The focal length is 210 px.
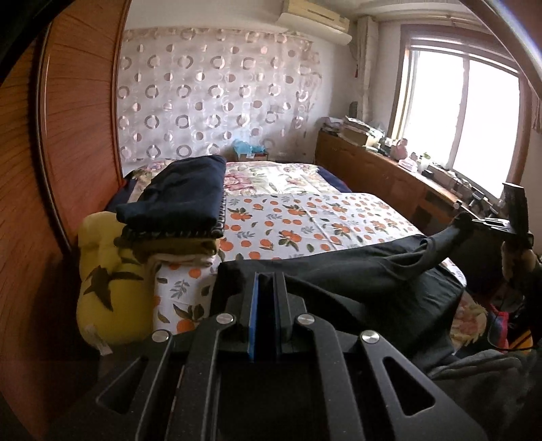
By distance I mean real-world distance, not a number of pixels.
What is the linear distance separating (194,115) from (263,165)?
94.0 cm

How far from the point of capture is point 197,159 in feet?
1.40

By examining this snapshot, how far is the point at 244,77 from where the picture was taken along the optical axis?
1658mm

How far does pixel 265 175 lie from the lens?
136.0 centimetres

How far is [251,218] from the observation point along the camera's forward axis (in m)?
0.44

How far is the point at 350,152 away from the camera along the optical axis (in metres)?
1.88

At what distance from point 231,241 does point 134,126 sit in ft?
6.43

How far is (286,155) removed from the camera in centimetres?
227.8

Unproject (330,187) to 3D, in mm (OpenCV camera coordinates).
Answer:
(442, -283, 1367)

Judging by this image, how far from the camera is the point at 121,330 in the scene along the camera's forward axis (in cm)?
27.3

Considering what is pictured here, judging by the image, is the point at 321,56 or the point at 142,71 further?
the point at 321,56

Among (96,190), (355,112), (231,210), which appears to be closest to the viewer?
(231,210)

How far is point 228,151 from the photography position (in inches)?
80.74

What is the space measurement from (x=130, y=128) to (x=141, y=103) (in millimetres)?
263

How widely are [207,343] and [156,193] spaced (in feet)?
1.13

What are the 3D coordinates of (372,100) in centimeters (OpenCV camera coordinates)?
(121.5, -145.4, 183.3)

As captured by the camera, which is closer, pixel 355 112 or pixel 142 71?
pixel 142 71

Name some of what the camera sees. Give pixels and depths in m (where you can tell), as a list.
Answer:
- orange-print sheet [305, 220]: 0.465 m
- cluttered wooden sideboard [389, 176]: 1.488 m
- yellow pillow [104, 271]: 0.327 m
- black garment [355, 271]
